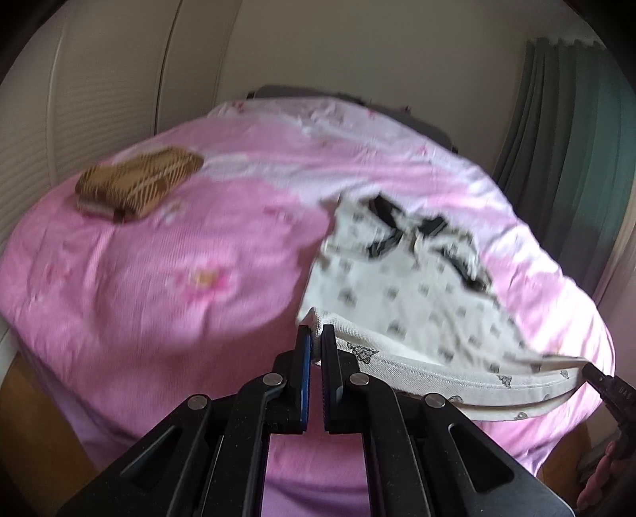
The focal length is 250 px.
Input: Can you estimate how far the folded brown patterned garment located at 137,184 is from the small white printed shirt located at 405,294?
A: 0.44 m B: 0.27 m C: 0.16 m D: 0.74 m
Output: A
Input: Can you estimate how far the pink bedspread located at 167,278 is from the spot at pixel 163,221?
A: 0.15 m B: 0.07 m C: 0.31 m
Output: A
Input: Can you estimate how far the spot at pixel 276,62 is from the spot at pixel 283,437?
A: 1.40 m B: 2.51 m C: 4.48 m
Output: B
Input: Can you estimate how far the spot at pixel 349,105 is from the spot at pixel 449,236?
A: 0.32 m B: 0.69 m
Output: B
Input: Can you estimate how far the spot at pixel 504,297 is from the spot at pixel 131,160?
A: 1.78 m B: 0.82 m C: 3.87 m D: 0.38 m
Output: B
